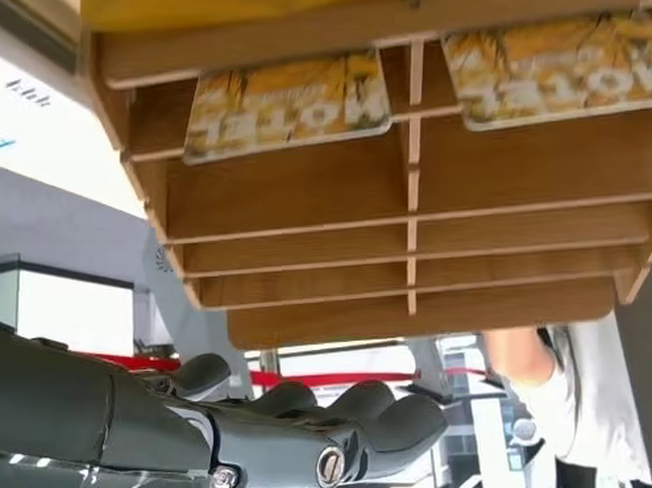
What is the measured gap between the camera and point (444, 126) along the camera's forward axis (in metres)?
0.233

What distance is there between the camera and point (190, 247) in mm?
253

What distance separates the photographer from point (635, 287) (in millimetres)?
270

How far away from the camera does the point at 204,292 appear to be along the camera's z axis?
0.908ft

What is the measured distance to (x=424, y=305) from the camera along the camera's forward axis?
28.6 cm
